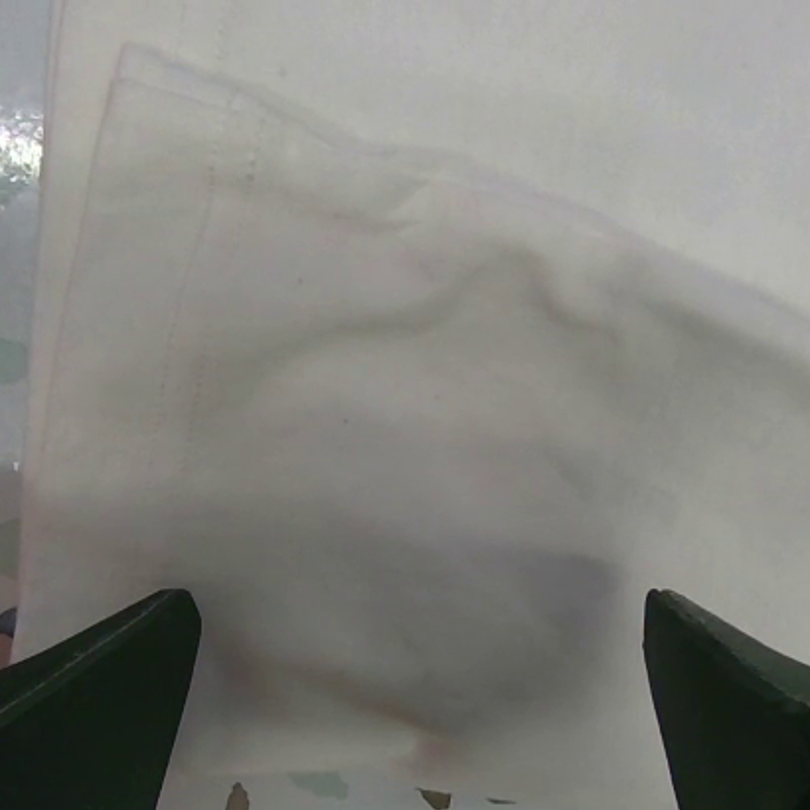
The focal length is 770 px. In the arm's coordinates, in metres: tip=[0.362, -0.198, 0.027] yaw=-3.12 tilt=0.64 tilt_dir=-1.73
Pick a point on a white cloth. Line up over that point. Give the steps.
White cloth: pixel (382, 400)
Going straight down, the gripper lands at: (410, 580)
Error right in the image ≈ -0.006 m
Error up in the image ≈ 0.038 m
Image right, in the arm's axes = (cos(yaw), sin(yaw)) = (cos(-3.12), sin(-3.12)) = (-1.000, -0.022)
Image up, in the arm's axes = (-sin(yaw), cos(yaw)) = (0.022, -1.000)
Move = error right · image right + error up · image up = -0.006 · (-1.000, -0.022) + 0.038 · (0.022, -1.000) = (0.007, -0.038) m
Goal = tip + move = (0.362, -0.198) + (0.007, -0.038) = (0.369, -0.236) m
Distance to move = √(0.007² + (-0.038)²) = 0.039 m
Lined up before moving (within 0.02 m)? 0.039 ≥ 0.02, so no
